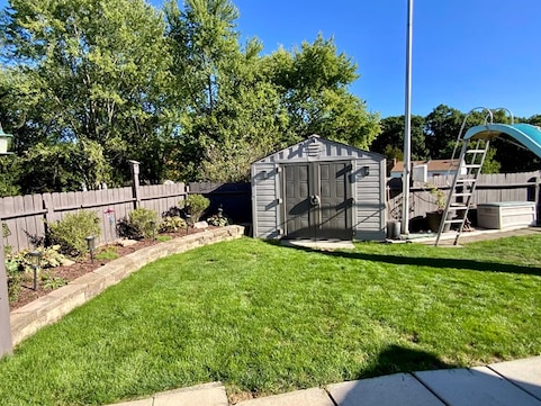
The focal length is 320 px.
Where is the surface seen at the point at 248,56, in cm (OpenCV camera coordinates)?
(-146, -905, 1955)

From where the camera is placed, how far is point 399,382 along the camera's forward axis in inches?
99.9

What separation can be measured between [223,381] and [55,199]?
535cm

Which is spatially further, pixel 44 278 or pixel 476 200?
pixel 476 200

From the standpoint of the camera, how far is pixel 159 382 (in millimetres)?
2451

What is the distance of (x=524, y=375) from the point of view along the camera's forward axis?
2.69 meters

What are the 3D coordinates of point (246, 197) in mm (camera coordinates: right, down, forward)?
(-793, -187, 10160)

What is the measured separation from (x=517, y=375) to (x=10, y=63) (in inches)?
739

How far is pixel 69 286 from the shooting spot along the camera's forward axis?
4.05 m

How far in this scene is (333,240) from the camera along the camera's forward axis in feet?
27.2

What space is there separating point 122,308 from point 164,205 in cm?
543

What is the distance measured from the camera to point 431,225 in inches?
401

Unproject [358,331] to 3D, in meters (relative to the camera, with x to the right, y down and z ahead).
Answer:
(0.84, 1.25, 3.32)

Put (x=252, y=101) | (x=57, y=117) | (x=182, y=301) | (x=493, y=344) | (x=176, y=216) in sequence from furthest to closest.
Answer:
(x=252, y=101) > (x=57, y=117) > (x=176, y=216) > (x=182, y=301) > (x=493, y=344)

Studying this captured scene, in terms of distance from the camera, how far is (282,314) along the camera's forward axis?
3.70m

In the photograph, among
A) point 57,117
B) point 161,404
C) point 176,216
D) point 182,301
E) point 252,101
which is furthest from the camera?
point 252,101

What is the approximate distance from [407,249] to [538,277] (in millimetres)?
2354

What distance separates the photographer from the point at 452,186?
24.2ft

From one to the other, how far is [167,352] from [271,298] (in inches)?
64.0

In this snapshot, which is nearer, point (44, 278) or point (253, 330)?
point (253, 330)

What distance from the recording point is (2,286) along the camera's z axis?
9.00 feet

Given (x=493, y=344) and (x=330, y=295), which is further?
(x=330, y=295)

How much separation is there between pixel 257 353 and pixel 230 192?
24.8ft
